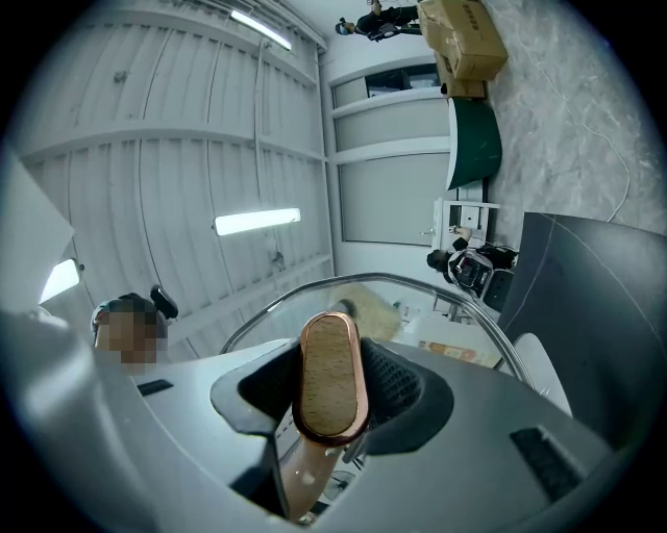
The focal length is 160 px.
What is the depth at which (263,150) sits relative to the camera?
186.4 cm

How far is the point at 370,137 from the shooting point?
7.896 ft

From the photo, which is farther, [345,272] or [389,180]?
[345,272]

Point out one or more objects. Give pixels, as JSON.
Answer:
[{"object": "scrubber", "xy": [368, 308]}]

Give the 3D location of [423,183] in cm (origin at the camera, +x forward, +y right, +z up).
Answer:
(223.2, 149.6, 130.7)

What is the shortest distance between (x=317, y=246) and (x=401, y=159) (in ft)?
7.362

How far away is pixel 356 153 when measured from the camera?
254.5 cm

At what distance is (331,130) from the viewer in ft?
8.627

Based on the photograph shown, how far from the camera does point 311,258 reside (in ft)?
9.930

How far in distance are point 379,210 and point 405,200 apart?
1.667 ft

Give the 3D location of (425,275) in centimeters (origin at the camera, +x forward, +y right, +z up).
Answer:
(255.1, 164.2, -22.2)

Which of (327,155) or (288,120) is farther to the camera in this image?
(327,155)

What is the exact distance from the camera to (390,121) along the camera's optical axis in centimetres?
211.6

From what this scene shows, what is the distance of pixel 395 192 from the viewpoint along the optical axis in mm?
2528

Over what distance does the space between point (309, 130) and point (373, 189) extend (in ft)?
5.642

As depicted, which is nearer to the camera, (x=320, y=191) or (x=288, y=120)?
(x=288, y=120)

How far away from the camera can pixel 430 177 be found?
84.06 inches

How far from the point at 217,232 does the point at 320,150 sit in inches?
99.16
